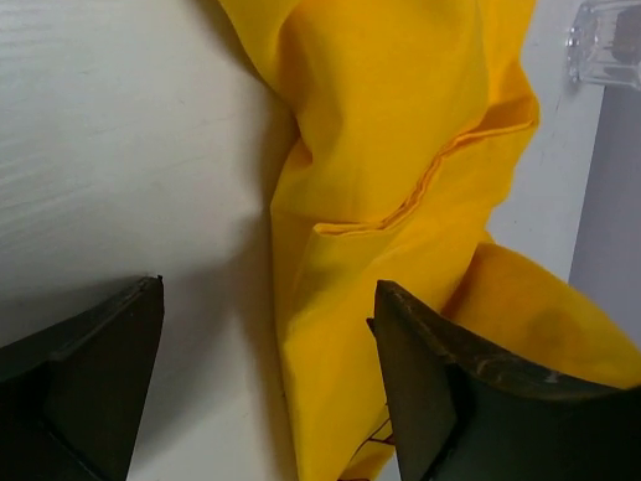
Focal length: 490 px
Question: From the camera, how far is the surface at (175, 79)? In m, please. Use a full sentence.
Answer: The depth of the surface at (175, 79) is 0.133 meters.

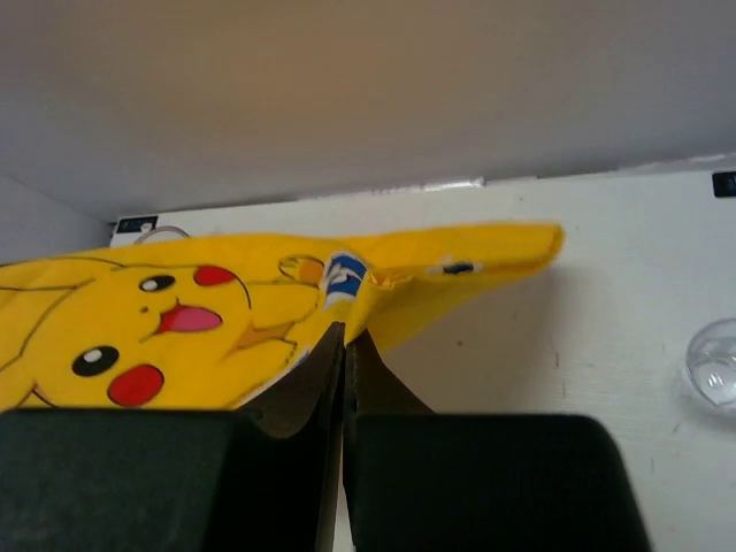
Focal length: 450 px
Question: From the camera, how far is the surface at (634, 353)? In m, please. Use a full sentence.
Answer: The depth of the surface at (634, 353) is 0.477 meters.

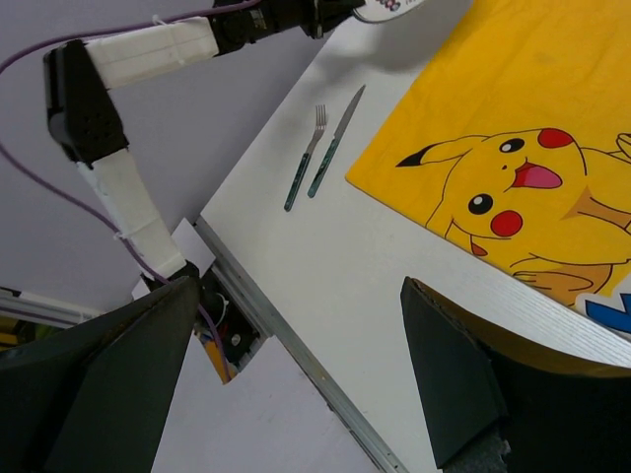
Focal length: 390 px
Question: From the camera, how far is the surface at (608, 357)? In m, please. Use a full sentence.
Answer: The depth of the surface at (608, 357) is 0.357 meters.

